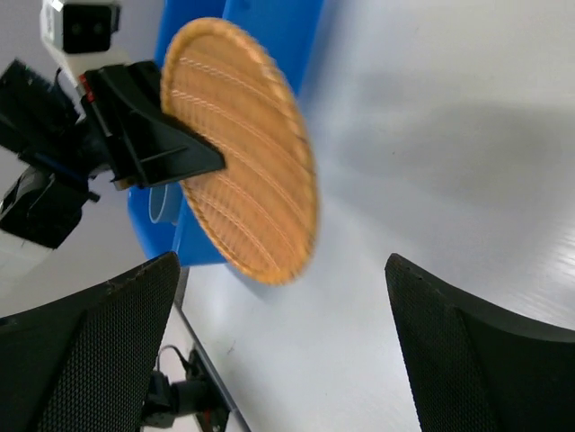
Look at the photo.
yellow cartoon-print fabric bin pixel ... no yellow cartoon-print fabric bin visible
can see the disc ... yes
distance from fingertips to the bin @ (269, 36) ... 404 mm
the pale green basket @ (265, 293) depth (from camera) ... no pale green basket in this image
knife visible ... no
